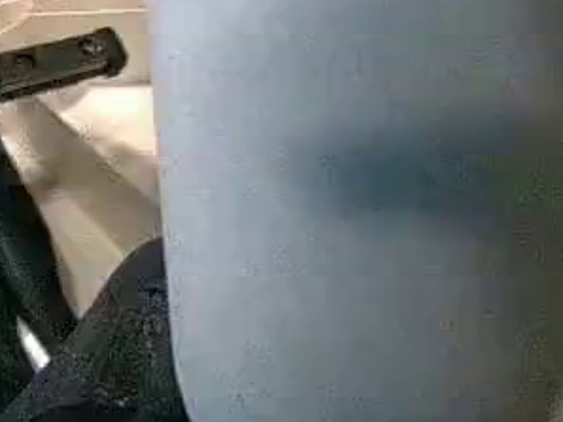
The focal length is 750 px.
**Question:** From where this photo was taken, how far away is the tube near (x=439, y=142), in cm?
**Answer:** Roughly 4.8 cm from the viewpoint.

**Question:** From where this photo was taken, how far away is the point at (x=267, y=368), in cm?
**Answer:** Roughly 6.1 cm from the viewpoint.

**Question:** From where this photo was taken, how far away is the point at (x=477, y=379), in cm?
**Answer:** Roughly 5.8 cm from the viewpoint.

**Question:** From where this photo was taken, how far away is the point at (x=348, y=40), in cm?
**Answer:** Roughly 4.7 cm from the viewpoint.

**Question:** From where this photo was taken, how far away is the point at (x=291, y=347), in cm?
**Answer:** Roughly 5.9 cm from the viewpoint.

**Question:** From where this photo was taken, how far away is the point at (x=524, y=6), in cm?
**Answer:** Roughly 4.4 cm from the viewpoint.

